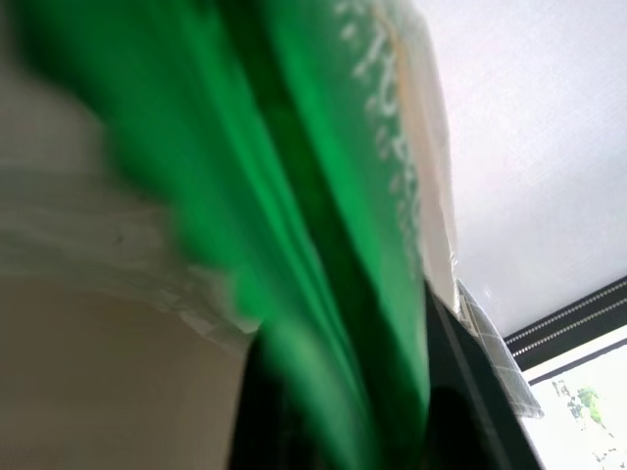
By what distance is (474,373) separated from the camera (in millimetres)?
64

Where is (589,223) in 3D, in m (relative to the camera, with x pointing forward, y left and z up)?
(0.592, -0.437, 0.018)

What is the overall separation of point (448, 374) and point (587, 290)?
2.420 feet

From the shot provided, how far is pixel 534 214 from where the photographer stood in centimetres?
58.9

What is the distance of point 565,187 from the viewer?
564mm

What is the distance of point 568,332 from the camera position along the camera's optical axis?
611 mm

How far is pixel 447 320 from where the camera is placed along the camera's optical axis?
0.231 ft

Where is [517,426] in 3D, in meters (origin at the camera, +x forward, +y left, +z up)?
(0.062, -0.034, -0.031)

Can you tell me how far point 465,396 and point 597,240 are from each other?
692 millimetres

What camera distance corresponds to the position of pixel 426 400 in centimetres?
6.3

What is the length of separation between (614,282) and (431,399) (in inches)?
28.16

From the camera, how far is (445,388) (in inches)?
2.45

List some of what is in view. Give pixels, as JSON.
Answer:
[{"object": "green snack packet", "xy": [323, 197]}]

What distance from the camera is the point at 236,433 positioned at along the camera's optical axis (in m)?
0.062
